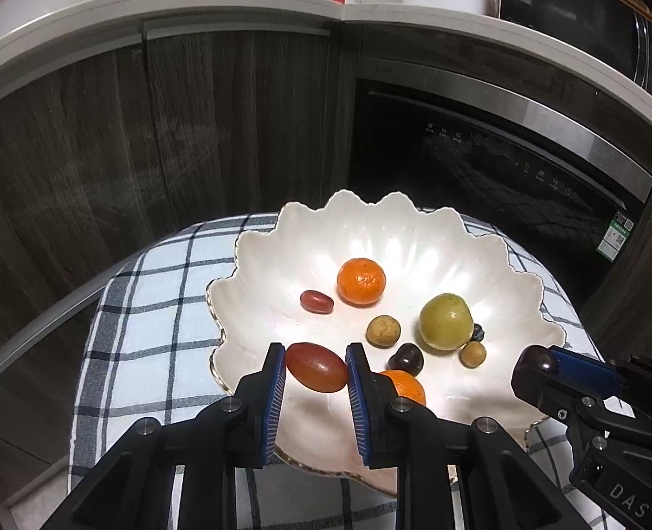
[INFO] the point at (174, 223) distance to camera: 16.2 inches
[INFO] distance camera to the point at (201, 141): 14.8 inches
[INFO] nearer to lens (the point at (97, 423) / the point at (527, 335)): The point at (97, 423)
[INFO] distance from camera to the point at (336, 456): 5.2 inches
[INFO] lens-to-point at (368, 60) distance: 17.9 inches
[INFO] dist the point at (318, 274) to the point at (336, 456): 6.9 inches
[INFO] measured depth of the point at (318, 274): 11.0 inches
